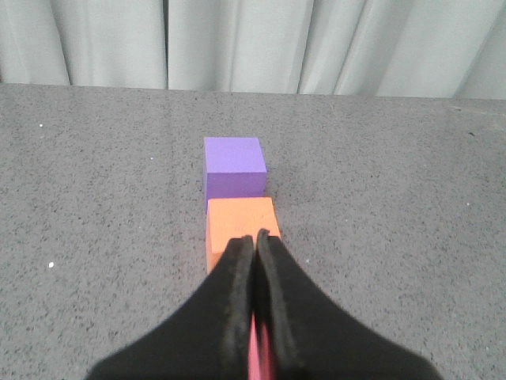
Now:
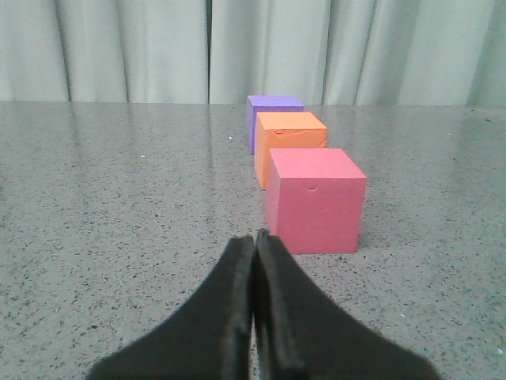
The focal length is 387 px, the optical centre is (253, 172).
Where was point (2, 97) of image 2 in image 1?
out of view
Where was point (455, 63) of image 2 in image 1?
[450, 54]
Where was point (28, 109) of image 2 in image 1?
out of view
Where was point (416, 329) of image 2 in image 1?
out of view
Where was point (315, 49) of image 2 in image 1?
[293, 37]
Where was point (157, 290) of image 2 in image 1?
out of view
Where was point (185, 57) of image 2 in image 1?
[137, 37]
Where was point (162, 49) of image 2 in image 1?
[108, 26]
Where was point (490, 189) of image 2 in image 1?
[448, 289]
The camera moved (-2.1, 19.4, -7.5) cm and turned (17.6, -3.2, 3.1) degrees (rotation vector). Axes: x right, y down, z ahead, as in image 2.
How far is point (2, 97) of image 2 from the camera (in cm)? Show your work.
Same point in image 1: out of view, so can't triangulate
Depth ≈ 66.1 cm
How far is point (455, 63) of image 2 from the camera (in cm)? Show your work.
Same point in image 1: (450, 54)
Lens distortion: small
Corrected for the turn = (450, 54) rotated by (-17.6, 3.2, -3.1) degrees = (464, 164)
Parallax in y = 164 - 63 = 101 px
Pixels from centre = 164 - 172 = -8 px
Depth = (focal length × move down - pixels from centre × move ahead) / parallax = (387 × 19.4 - (-8) × (-7.5)) / 101 = (7507.8 - 60) / 101 = 7447.8 / 101 = 73.7 cm
